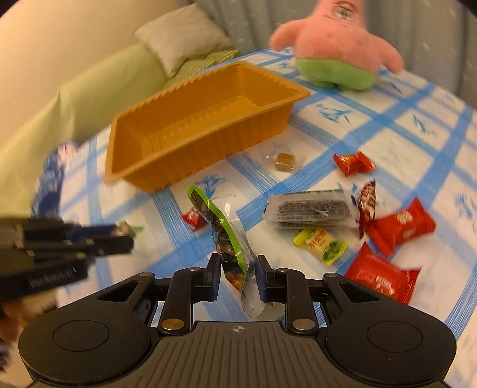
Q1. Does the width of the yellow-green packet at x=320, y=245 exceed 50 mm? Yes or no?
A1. no

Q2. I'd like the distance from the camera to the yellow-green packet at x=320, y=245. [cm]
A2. About 18.1 cm from the camera.

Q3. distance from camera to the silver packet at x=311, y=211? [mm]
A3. Around 187 mm.

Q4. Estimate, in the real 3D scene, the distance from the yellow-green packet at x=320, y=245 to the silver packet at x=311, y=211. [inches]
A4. About 1.2 in, straight-line.

